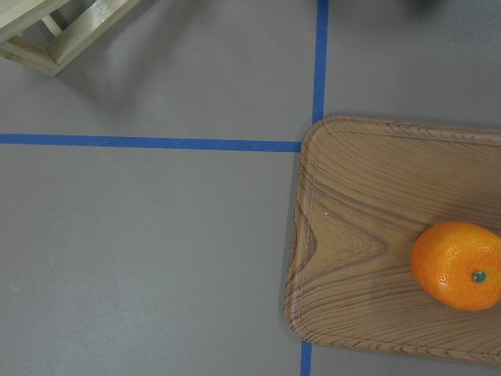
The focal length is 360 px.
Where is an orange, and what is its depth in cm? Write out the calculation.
Pixel: (455, 265)
Edges: (455, 222), (455, 309)
Size in the image = 309 − 222 = 87 px
Real size ≈ 7.0 cm
Depth = focal length × real size ÷ size in the image = 360 × 7.0 ÷ 87 = 29.0 cm
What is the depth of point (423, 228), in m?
0.332
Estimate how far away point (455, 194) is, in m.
0.327
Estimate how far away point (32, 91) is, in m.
0.356
